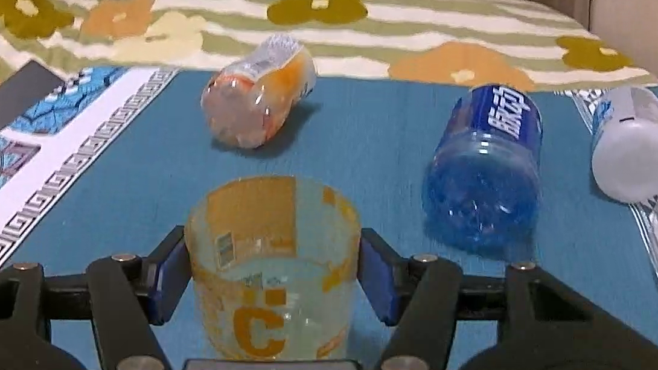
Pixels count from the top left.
- What is the length of the orange-label bottle at (259, 107) at its widest or tallest, whichever is longer? Report lengths in millimetres. Digits only.
= 101
- Measure the straight-line distance from the orange-label bottle at (259, 107) to the white-capped bottle at (630, 140). Report lengths in millimetres. Digits only.
= 248
- What width must the gripper clear to close on the orange-label bottle at (259, 107)? Report lengths in millimetres. Digits only.
= 55
- Which one is more in the foreground, the orange-label bottle at (259, 107) or the blue bottle at (488, 168)?
= blue bottle
- Can you tell how far the white-capped bottle at (630, 140) is from the camera? Report lengths in millimetres. Digits only.
= 213
